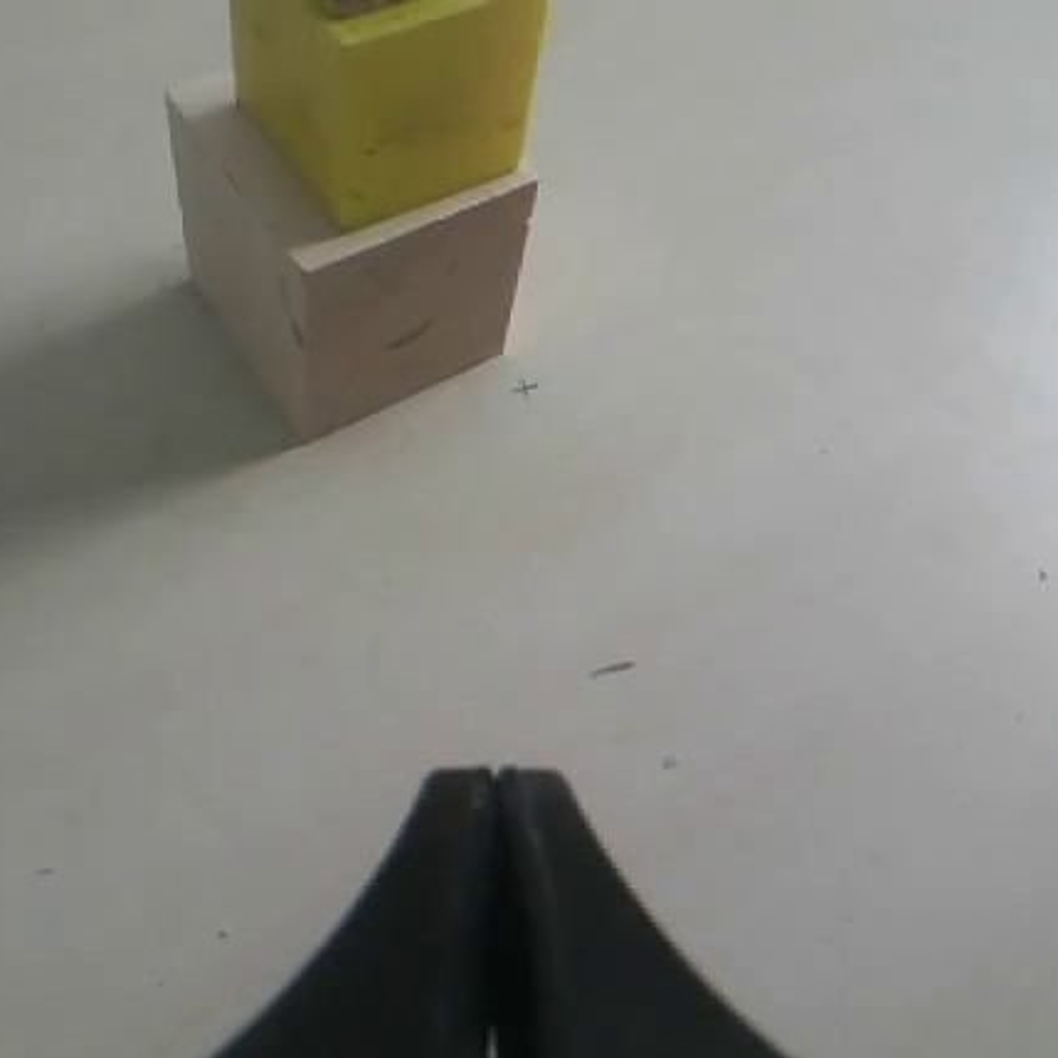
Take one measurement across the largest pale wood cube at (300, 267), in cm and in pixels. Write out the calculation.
Physical size ≈ 10.8 cm
Edge pixels: (185, 229), (506, 335)
Apparent size = √((506 - 185)² + (335 - 229)²) = 338 px
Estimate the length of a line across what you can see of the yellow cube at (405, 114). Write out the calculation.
Physical size ≈ 7.7 cm
Edge pixels: (250, 114), (526, 114)
Apparent size = 526 - 250 = 276 px
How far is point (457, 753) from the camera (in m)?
0.340
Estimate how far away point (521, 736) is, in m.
0.344
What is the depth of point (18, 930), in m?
0.303
